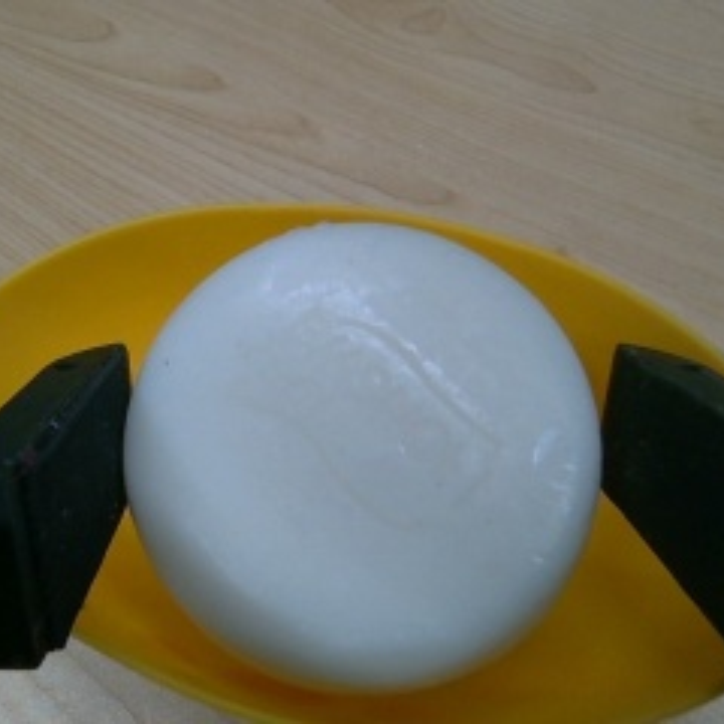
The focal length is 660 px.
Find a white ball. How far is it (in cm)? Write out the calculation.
Location: (363, 420)
Endpoints: (152, 353), (571, 563)
Size in the image = √((571 - 152)² + (563 - 353)²) = 469 px
Actual size ≈ 5.2 cm
Depth = focal length × actual size / size in the image = 660 × 5.2 / 469 = 7.3 cm
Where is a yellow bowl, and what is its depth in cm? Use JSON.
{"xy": [116, 273], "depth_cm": 10.0}
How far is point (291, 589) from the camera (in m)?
0.066
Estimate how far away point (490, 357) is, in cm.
7.4
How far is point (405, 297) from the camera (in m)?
0.076
